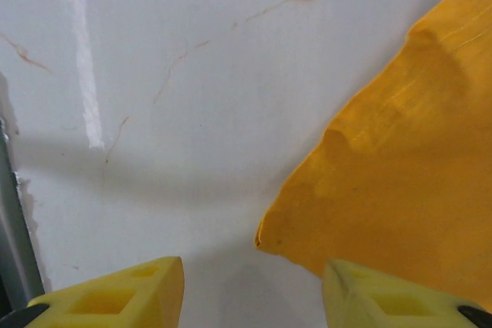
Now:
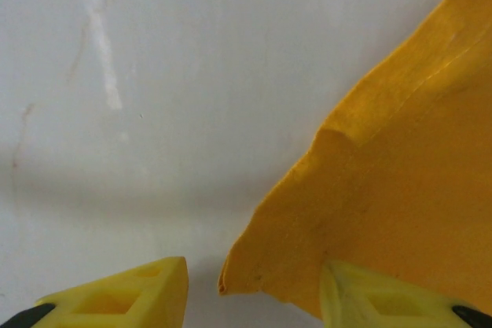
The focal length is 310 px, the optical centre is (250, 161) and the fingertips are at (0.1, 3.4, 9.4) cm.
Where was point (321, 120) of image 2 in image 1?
[326, 124]
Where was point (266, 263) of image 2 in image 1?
[286, 230]
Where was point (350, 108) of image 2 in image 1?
[345, 116]
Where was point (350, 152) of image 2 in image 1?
[346, 147]
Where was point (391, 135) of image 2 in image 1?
[371, 136]
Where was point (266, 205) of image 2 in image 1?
[289, 184]
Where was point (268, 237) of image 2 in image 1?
[289, 209]
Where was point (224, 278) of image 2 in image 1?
[259, 236]
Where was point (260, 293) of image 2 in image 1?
[278, 256]
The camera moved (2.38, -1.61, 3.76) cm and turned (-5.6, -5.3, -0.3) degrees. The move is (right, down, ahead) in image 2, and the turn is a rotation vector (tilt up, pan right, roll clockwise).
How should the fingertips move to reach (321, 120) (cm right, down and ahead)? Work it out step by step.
Same point in image 1: (326, 124)
Lens distortion: small
Corrected for the turn = (326, 124) rotated by (5.6, 5.3, 0.3) degrees = (359, 92)
Parallax in x = 359 - 321 = 38 px
Pixels from centre = 359 - 250 = 109 px
Depth = (focal length * move right - pixels from centre * move ahead) / parallax = (310 * 2.38 - 109 * 3.76) / 38 = (737.8 - 409.84) / 38 = 327.96 / 38 = 8.6 cm
Right of the camera = (x - centre x) * depth / focal length = (321 - 250) * 8.6 / 310 = 2.0 cm
Down from the camera = (y - centre y) * depth / focal length = (120 - 161) * 8.6 / 310 = -1.1 cm
From the fingertips = (right, down, depth) - fingertips = (2.0, -1.1, 8.6) - (0.1, 3.4, 9.4) = (1.9, -4.5, -0.8) cm
Between the fingers? no
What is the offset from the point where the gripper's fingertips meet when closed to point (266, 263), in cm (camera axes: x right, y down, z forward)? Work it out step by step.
Same point in image 1: (286, 230)
Lens distortion: small
Corrected for the turn = (286, 230) rotated by (5.6, 5.3, 0.3) degrees = (314, 200)
Parallax in y = 200 - 263 = -63 px
Pixels from centre = 200 - 161 = 39 px
Depth = (focal length * move down - pixels from centre * move ahead) / parallax = (310 * (-1.61) - 39 * 3.76) / (-63) = (-499.1 - 146.64) / (-63) = -645.74 / (-63) = 10.2 cm
Right of the camera = (x - centre x) * depth / focal length = (266 - 250) * 10.2 / 310 = 0.5 cm
Down from the camera = (y - centre y) * depth / focal length = (263 - 161) * 10.2 / 310 = 3.4 cm
From the fingertips = (right, down, depth) - fingertips = (0.5, 3.4, 10.2) - (0.1, 3.4, 9.4) = (0.4, 0.0, 0.8) cm
Between the fingers? maybe
